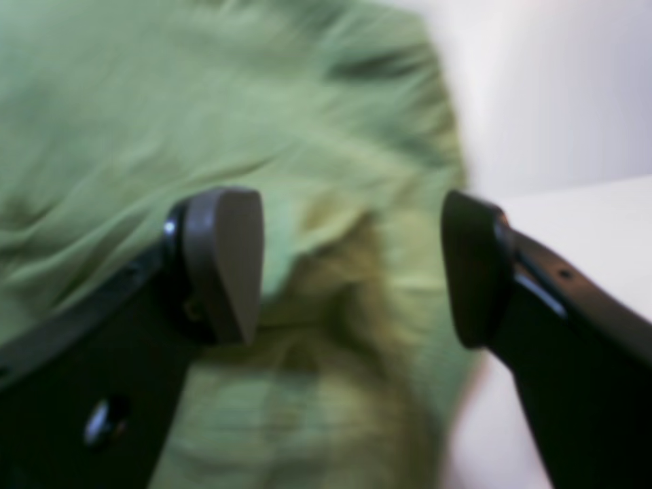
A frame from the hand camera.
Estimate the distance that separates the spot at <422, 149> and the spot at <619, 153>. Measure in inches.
5.1 in
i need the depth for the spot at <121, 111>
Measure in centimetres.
22.5 cm
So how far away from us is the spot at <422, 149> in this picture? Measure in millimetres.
213 mm
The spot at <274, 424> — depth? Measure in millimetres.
175 mm
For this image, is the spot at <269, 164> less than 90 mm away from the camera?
no
